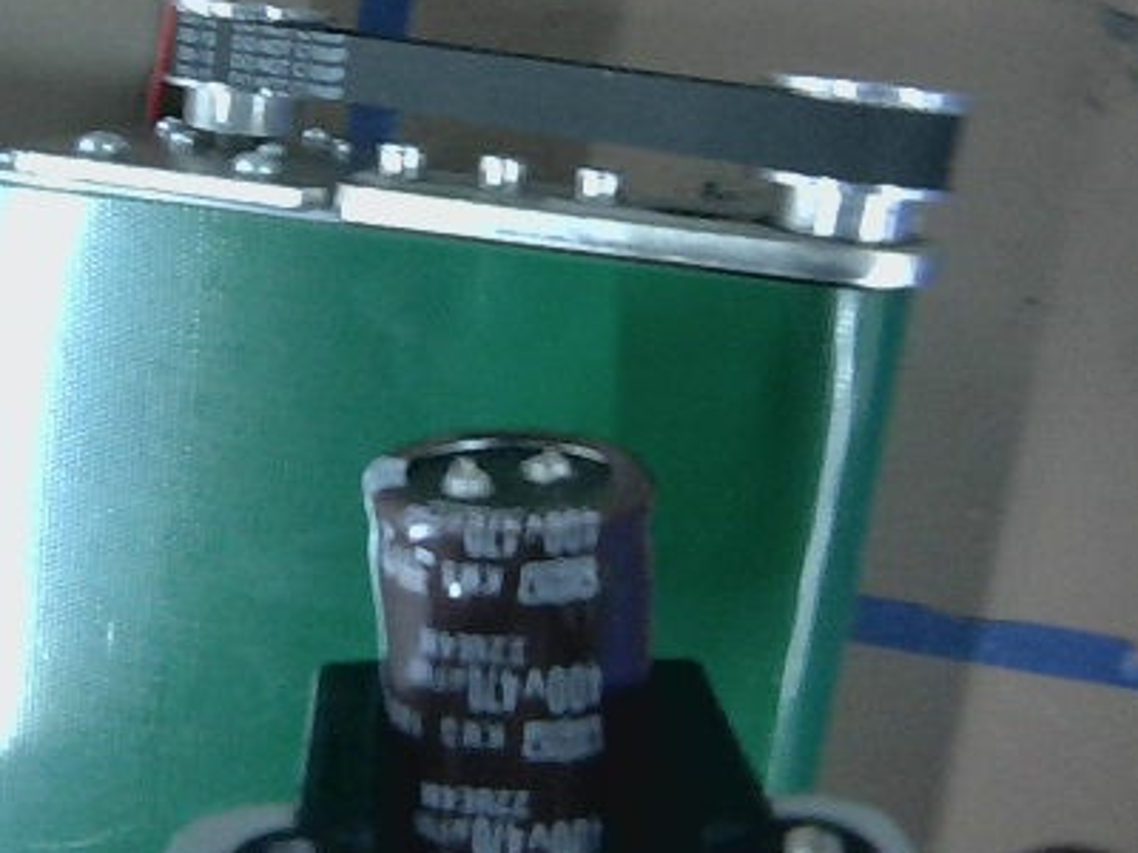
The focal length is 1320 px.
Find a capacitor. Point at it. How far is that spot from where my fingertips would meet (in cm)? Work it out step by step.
Where the fingertips would meet: at (509, 741), depth ≈ 16.0 cm
Capacitor: at (507, 538), depth ≈ 12.9 cm
Ahead = object depth - fingertip depth = 12.9 - 16.0 = -3.1 cm
Right of the fingertips ≈ -0.2 cm
Down from the fingertips ≈ -3.1 cm
Distance = √(ahead² + right² + down²) = √((-3.1)² + (-0.2)² + (-3.1)²) = 4.4 cm
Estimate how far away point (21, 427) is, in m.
0.203
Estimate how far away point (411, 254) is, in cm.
18.6
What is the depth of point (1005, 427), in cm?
24.3
